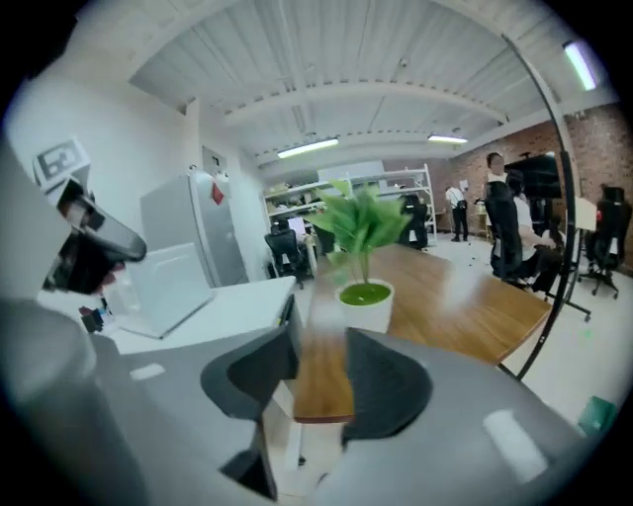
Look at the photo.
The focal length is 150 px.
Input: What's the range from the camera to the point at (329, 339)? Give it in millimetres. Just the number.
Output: 300
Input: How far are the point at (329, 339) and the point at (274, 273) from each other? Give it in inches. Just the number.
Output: 113.7
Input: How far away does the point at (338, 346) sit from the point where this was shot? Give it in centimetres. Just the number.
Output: 27.6
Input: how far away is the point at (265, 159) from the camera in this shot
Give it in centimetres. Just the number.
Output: 302.3
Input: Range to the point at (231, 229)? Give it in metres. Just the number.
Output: 1.175
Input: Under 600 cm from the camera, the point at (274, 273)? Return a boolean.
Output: true
